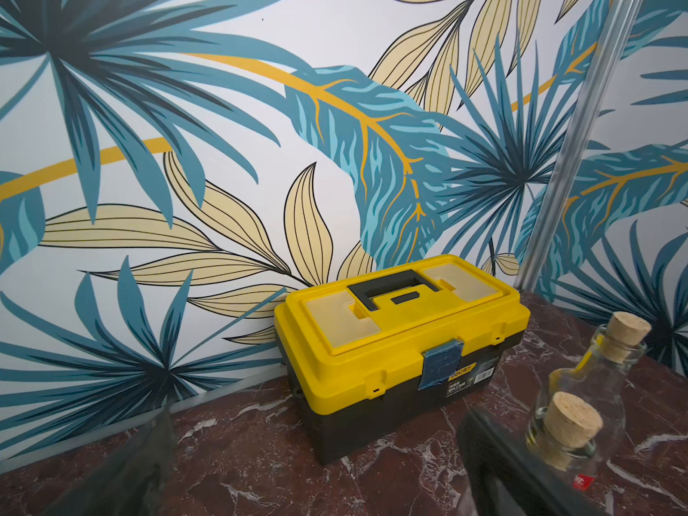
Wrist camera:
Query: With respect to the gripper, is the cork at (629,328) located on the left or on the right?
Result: right
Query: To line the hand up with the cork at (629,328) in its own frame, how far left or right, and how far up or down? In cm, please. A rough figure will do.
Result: right by 25 centimetres / down by 6 centimetres
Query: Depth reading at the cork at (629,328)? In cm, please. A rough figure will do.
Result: 23 centimetres
